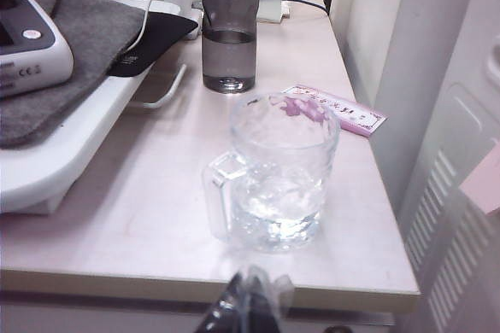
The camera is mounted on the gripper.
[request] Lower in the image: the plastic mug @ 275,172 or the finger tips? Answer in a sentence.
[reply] In the image, the finger tips appear lower than the plastic mug @ 275,172.
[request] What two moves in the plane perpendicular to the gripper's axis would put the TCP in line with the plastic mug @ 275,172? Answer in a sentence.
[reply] The gripper should go 0.5 centimeters right and 6.7 centimeters down.
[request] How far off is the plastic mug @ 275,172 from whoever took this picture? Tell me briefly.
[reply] Depth: 25.2 centimeters.
